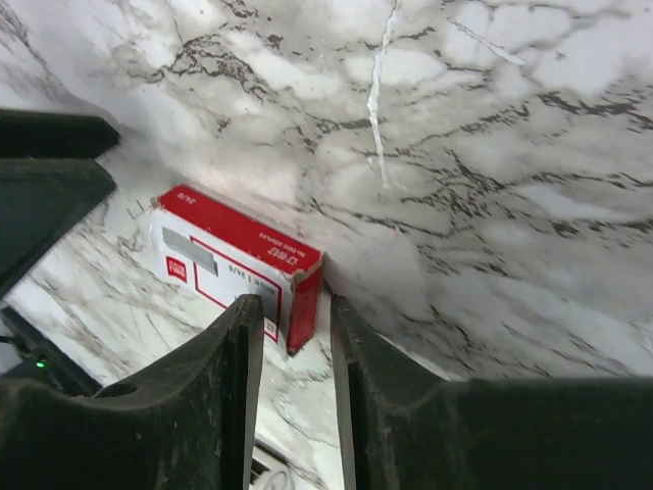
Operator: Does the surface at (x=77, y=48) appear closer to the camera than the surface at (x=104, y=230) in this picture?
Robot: yes
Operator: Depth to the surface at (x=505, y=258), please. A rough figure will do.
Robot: Looks like 110 millimeters.
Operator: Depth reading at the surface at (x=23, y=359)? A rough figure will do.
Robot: Maybe 459 millimeters.
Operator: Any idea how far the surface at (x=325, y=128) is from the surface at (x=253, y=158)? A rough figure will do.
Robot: ~32 millimeters
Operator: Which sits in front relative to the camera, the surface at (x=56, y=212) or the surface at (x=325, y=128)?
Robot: The surface at (x=325, y=128), by the look of it.
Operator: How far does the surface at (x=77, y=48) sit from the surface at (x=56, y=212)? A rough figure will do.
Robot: Roughly 73 millimeters in a straight line.
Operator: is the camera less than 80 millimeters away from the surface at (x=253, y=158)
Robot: no
